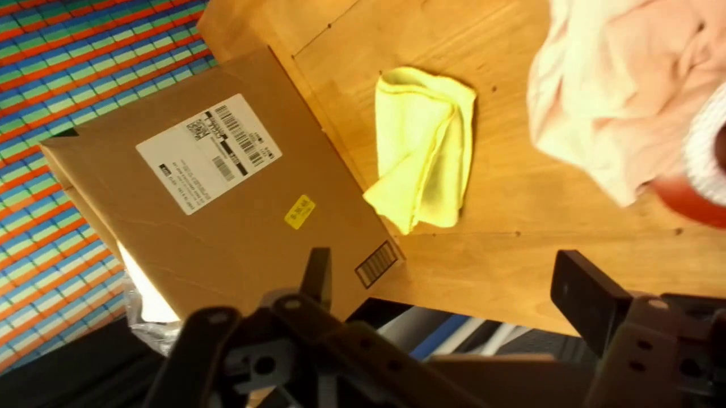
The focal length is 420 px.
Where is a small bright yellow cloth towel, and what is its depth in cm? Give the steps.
Position in the image: (424, 102)
Edge pixels: (411, 231), (429, 74)
Span in pixels = sqrt((429 - 411)^2 + (231 - 74)^2) = 158 px
True span ≈ 17.0 cm
Depth = focal length * true span / span in pixels = 420 * 17.0 / 158 = 45.2 cm
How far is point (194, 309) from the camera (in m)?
0.490
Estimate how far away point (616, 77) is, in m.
0.276
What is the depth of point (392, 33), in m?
0.443
